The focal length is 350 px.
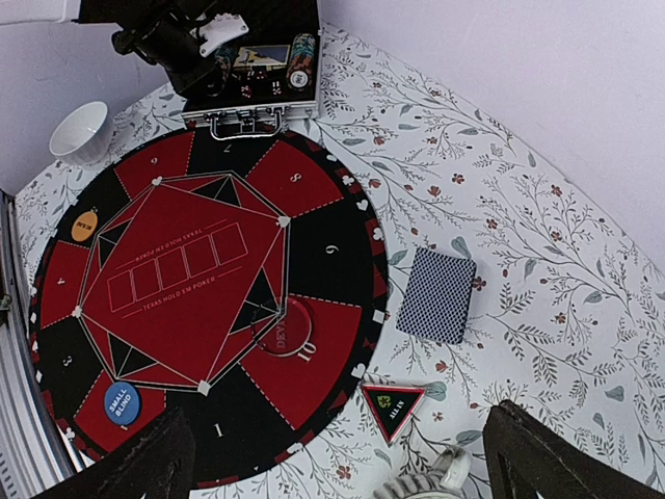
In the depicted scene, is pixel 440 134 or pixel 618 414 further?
pixel 440 134

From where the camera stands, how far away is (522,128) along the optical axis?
44.2cm

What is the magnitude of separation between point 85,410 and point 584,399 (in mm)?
549

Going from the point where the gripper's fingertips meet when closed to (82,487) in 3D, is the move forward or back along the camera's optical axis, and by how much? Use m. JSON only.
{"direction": "back", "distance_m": 0.045}

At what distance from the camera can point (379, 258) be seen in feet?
1.232

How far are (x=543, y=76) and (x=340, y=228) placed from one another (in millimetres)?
327

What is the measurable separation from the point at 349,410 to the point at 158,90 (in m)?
0.607

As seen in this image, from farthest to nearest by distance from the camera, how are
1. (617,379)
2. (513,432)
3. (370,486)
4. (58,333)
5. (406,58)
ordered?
(406,58) → (58,333) → (617,379) → (370,486) → (513,432)

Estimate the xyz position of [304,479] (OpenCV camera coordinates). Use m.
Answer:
(-0.027, 0.213, 0.277)

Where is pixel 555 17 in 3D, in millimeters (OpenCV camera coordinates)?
(254, -264, 291)

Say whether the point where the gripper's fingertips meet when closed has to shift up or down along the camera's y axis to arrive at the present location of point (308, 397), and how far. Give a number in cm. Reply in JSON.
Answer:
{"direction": "down", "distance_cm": 8.9}

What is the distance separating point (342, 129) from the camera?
0.473 metres

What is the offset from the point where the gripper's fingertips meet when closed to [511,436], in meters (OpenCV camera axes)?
(0.047, -0.001, -0.014)

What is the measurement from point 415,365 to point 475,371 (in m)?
0.062

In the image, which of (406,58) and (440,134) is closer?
(440,134)

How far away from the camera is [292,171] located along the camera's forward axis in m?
0.438

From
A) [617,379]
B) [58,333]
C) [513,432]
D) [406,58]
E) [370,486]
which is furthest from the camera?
[406,58]

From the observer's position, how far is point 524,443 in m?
0.073

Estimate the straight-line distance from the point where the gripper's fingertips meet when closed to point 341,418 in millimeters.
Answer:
236

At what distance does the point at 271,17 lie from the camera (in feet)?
1.726

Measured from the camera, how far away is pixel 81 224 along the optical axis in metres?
0.417

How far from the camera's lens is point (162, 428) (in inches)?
3.15

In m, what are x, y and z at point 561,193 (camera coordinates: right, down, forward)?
(0.309, -0.073, 0.409)

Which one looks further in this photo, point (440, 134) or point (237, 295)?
point (440, 134)

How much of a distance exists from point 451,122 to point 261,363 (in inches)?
16.07

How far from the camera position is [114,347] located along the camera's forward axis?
338 mm

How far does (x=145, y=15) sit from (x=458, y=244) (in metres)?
0.437
